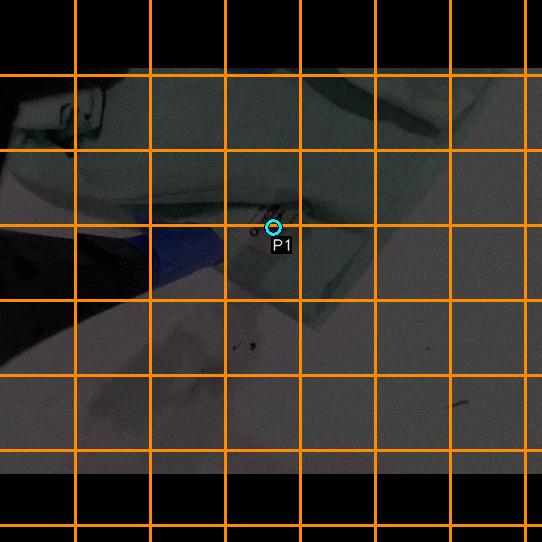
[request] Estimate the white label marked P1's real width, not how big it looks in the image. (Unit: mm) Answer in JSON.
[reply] {"estimate_mm": 19}
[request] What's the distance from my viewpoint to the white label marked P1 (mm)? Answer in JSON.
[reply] {"estimate_mm": 123}
